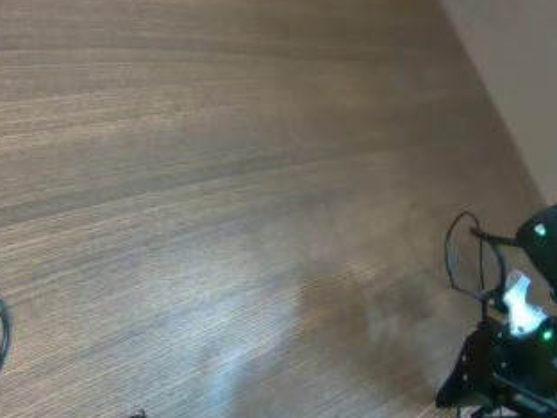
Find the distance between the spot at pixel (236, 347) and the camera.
The depth is 450 millimeters.
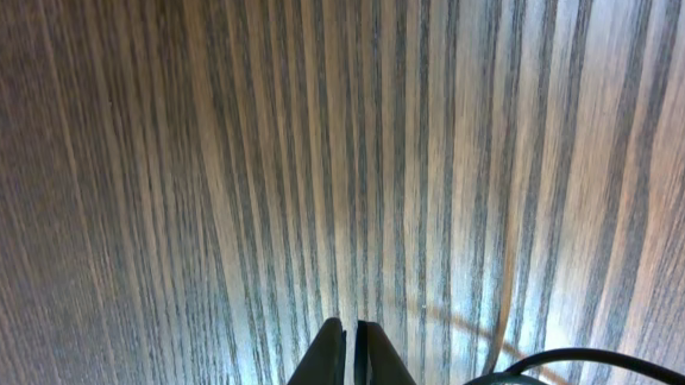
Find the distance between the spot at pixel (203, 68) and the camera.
The depth is 97 millimeters.
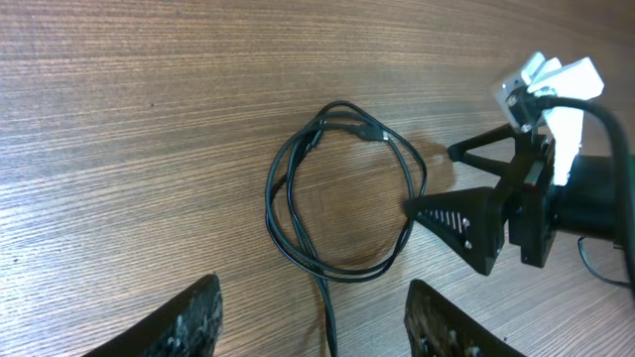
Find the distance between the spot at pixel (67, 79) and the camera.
The depth is 190 millimeters.
